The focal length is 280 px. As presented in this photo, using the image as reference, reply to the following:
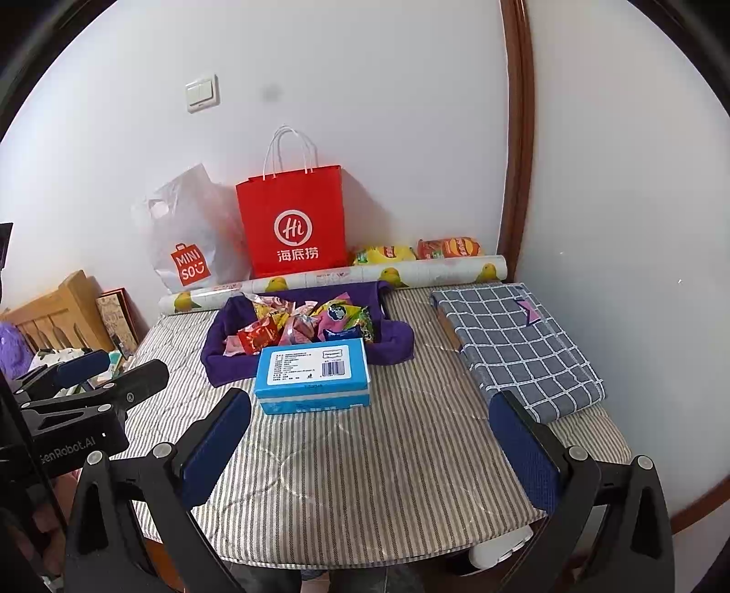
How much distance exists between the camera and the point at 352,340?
0.420 m

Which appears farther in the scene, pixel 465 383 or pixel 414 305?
pixel 414 305

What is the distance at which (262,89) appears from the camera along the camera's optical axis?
0.465m

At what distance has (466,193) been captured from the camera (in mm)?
692

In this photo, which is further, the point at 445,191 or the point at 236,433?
the point at 445,191

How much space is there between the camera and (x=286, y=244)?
602mm

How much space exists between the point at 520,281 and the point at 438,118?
1.700ft

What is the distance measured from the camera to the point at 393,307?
0.592 m

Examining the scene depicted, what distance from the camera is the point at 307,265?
637 mm

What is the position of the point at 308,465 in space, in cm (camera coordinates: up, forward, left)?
(-19.4, 30.9, 7.8)

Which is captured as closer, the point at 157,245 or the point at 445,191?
the point at 157,245

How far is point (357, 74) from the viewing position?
1.569 ft

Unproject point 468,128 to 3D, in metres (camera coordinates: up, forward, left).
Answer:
(0.468, 0.581, -0.251)

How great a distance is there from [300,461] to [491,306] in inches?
17.44

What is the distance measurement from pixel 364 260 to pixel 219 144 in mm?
478

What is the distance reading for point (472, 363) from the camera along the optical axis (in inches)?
15.76

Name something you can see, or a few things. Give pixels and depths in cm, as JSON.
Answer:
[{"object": "purple cloth-lined tray", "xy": [228, 365], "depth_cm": 41.7}, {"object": "patterned paper roll", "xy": [338, 276], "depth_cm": 60.2}, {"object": "blue tissue box", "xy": [315, 374], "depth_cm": 36.3}, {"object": "folded checked cloth", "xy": [516, 346], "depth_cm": 43.8}, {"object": "red paper bag", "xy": [291, 219], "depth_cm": 56.9}, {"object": "white plastic bag", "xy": [187, 232], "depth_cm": 50.7}]
